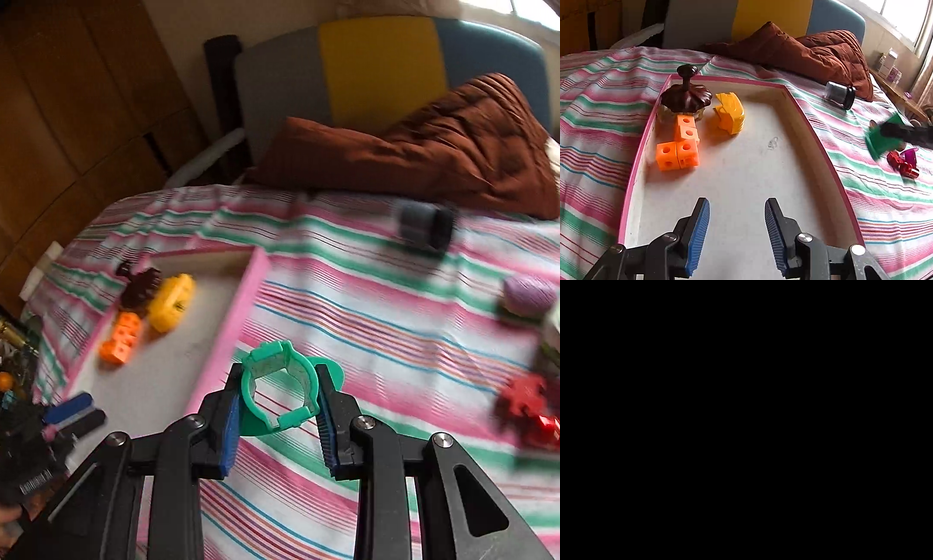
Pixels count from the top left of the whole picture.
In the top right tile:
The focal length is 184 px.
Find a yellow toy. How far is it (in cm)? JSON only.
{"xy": [729, 116], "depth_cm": 20.3}
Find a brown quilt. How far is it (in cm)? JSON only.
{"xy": [815, 56], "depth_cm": 38.1}
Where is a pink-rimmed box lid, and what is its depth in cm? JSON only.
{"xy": [770, 173], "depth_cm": 19.0}
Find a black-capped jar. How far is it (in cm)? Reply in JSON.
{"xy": [840, 93], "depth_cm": 34.0}
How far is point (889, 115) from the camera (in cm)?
44.3
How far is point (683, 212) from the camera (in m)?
0.146
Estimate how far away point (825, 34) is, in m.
0.555
